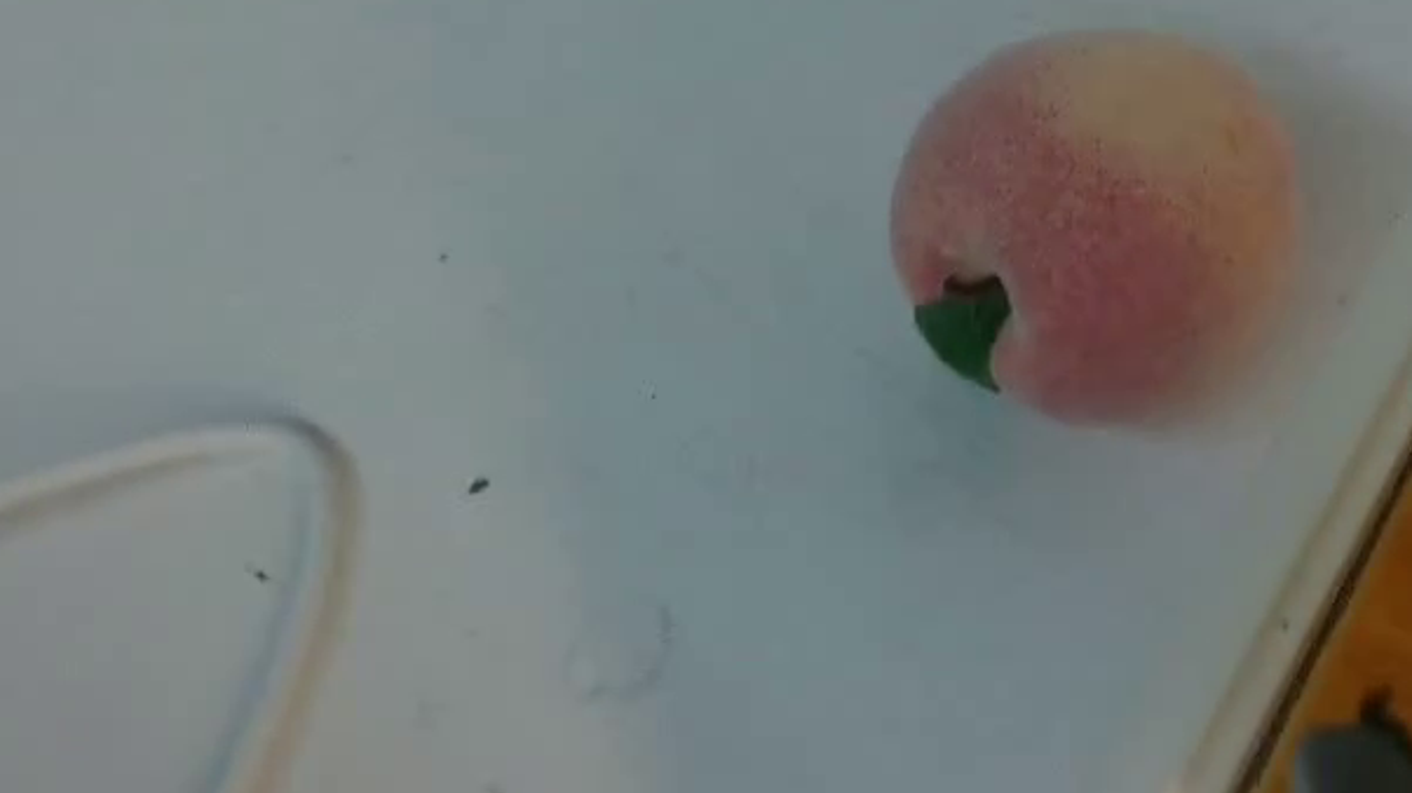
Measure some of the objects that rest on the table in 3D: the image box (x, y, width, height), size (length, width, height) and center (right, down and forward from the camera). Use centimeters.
1. pink peach: [891, 30, 406, 392], [7.5, 5.5, 7.4], [7.8, -2.3, 41.2] cm

